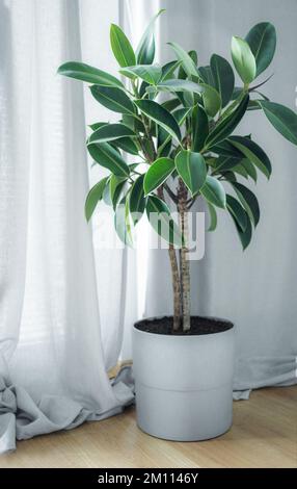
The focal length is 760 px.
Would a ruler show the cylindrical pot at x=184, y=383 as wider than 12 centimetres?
Yes.

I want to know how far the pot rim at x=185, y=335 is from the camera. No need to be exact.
Looks like 198 centimetres.

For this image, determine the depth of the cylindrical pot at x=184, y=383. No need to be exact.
197 centimetres, roughly.

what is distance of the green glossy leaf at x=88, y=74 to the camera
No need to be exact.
Approximately 187 centimetres.

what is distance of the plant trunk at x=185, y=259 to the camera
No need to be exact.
Approximately 205 centimetres.

